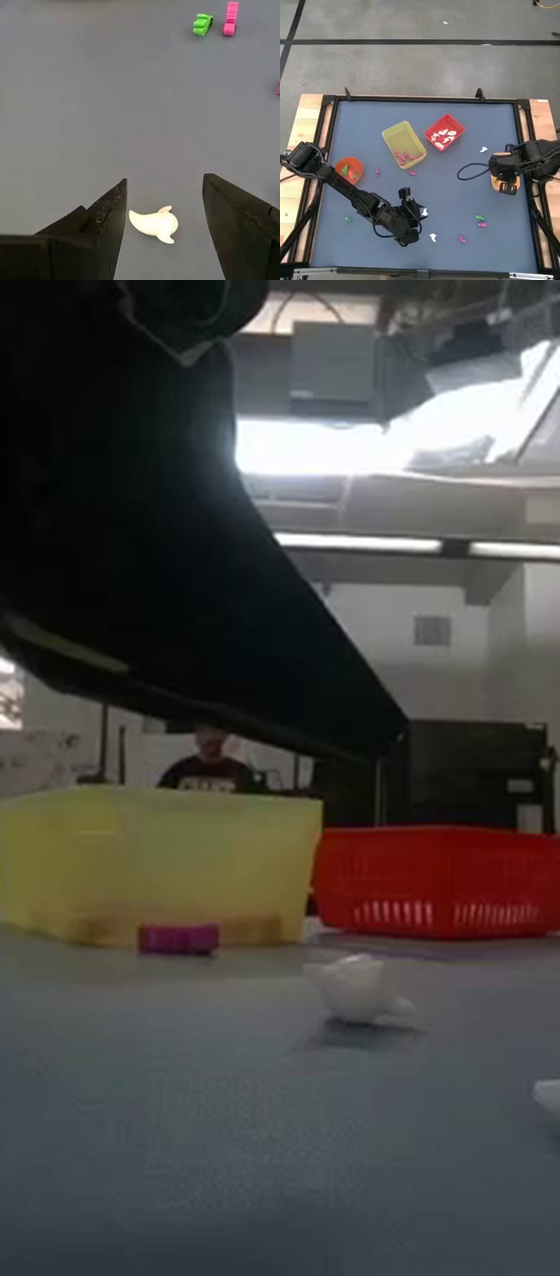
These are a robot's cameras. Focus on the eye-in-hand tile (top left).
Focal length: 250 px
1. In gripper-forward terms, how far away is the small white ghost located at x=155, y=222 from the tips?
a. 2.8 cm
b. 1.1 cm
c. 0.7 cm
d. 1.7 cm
a
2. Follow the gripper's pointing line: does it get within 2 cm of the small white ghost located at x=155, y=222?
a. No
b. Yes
a
